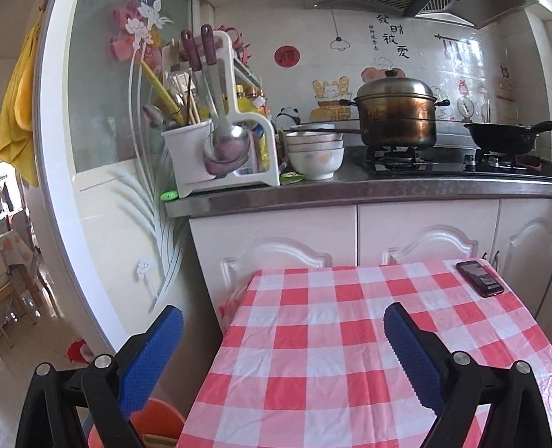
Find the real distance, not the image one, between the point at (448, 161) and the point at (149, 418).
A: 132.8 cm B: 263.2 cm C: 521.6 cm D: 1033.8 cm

A

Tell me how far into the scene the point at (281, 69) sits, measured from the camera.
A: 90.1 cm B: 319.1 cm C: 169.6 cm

A

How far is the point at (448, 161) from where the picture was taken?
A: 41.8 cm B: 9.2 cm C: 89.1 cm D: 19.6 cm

C

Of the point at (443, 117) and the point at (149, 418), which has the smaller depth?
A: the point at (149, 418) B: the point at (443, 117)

A

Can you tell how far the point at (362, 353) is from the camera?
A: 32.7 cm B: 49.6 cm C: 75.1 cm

A

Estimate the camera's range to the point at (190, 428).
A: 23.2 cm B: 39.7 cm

A

